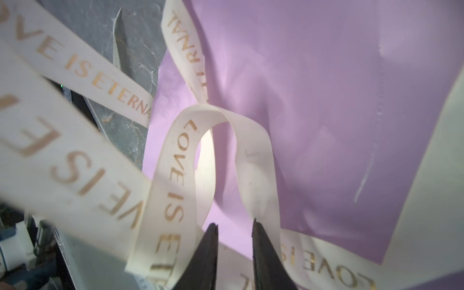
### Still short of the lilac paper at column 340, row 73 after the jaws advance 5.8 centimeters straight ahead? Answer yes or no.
no

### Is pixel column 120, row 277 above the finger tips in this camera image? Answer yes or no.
no

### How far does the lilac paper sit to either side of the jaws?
5 centimeters to the right

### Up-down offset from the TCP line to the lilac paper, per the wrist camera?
8 centimeters up

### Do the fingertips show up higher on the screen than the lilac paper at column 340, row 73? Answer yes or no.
no

